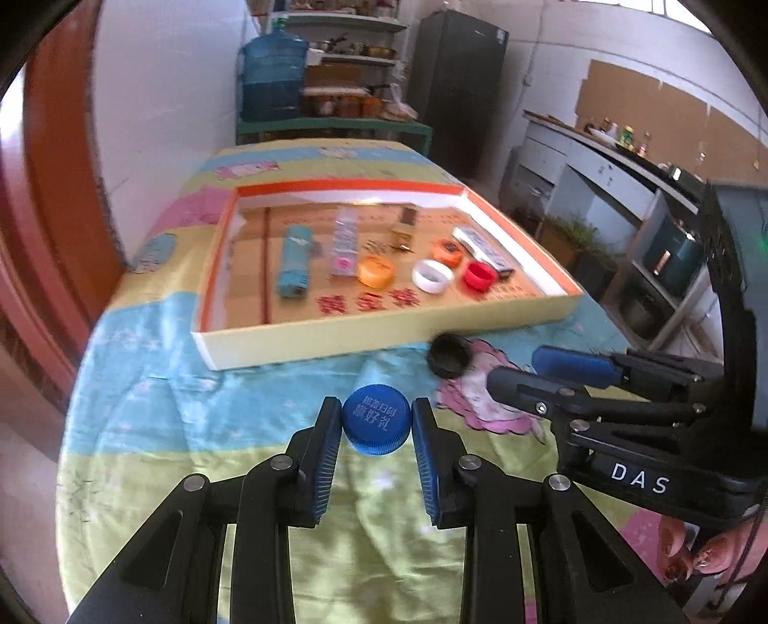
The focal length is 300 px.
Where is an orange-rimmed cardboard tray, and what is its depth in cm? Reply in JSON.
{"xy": [238, 280], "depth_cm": 21.0}
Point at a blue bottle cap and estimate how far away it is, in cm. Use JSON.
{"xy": [377, 412], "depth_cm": 11.7}
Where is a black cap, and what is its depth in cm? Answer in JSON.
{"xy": [449, 356], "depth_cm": 18.2}
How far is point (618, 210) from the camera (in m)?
1.049
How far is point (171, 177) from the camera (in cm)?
32.1
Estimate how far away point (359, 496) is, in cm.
12.5
